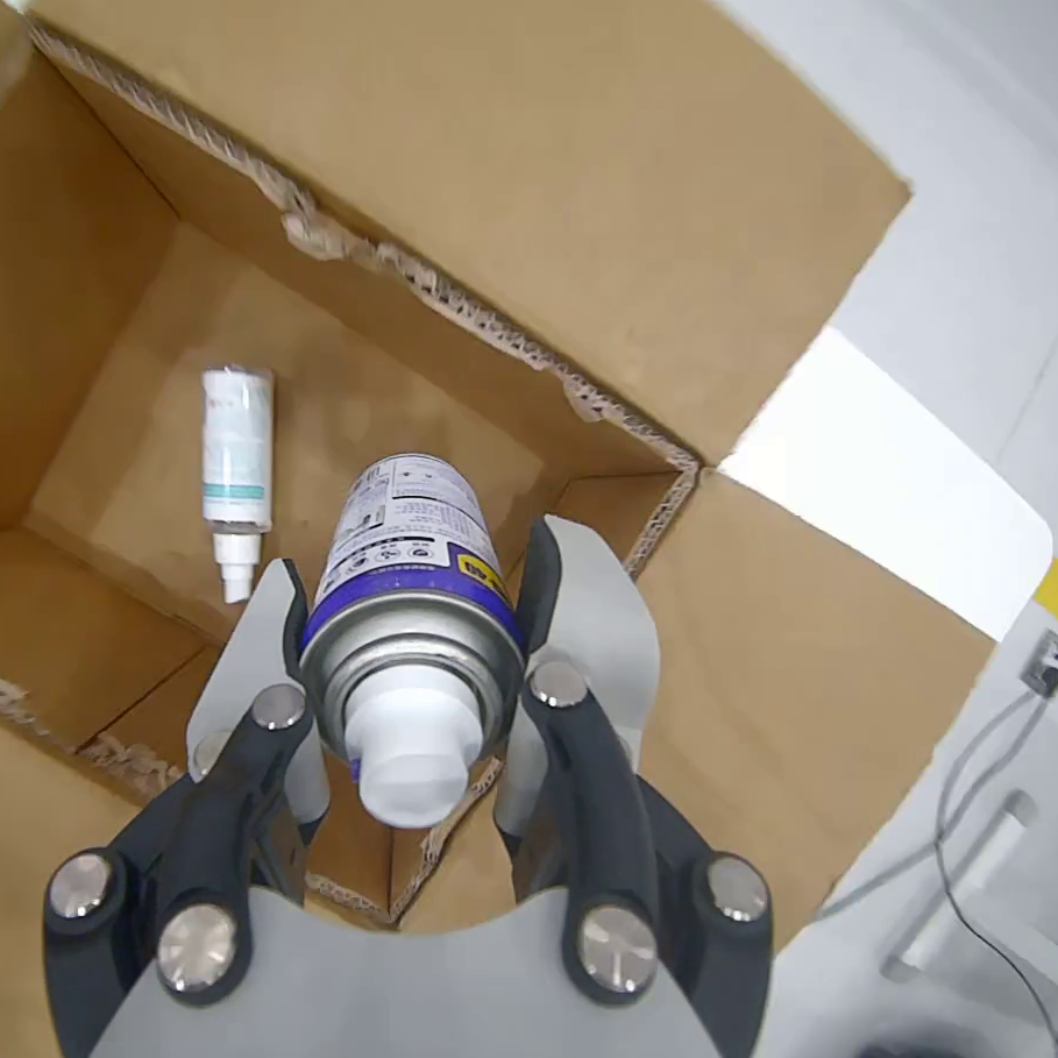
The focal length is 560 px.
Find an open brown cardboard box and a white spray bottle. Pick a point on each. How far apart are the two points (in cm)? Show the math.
Open brown cardboard box: at (519, 156), depth ≈ 19.1 cm
White spray bottle: at (236, 454), depth ≈ 31.5 cm
Gap in the image plane ≈ 17.0 cm
Depth gap = 31.5 - 19.1 = 12.4 cm
Total distance = sqrt(gap in the image plane^2 + depth gap^2) = sqrt(17.0^2 + 12.4^2) = 21.0 cm
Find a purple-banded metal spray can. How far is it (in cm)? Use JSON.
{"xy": [404, 637], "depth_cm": 9.5}
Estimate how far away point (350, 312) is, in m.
0.306
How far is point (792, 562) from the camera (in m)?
0.215
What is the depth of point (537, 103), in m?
0.188
